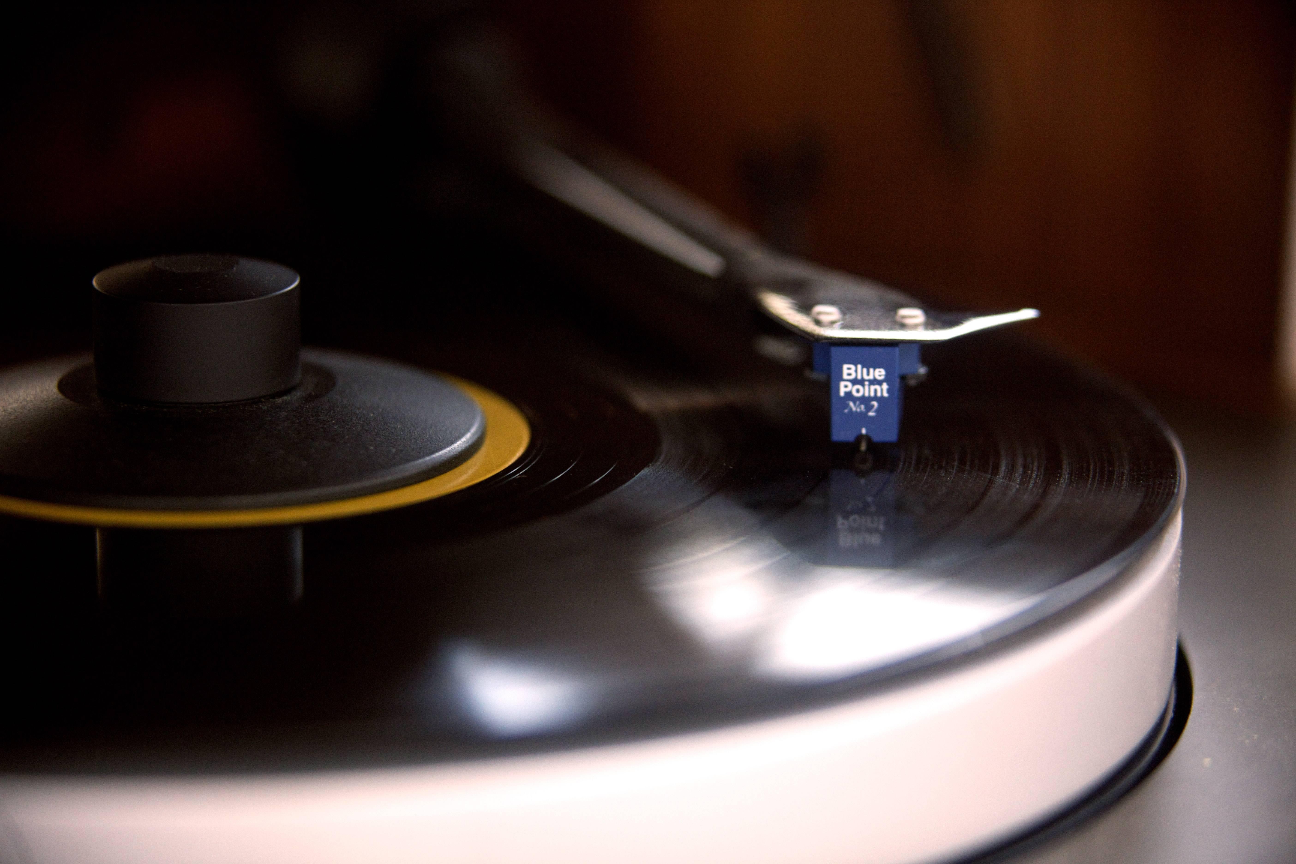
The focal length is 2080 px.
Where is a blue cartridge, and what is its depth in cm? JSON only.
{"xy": [867, 389], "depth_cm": 32.0}
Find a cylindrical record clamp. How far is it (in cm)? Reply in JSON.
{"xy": [197, 328], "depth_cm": 31.7}
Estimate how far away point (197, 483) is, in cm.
30.0
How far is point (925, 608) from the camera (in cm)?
26.7
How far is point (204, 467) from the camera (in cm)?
30.4
